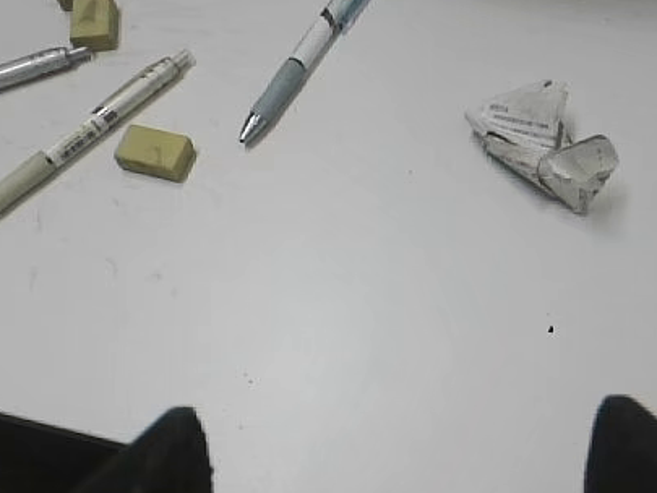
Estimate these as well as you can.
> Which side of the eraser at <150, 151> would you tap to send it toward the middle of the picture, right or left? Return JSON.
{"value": "left"}
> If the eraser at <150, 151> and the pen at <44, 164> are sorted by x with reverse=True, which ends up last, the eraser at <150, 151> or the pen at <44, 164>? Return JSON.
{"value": "the pen"}
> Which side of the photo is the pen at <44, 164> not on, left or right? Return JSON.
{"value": "right"}
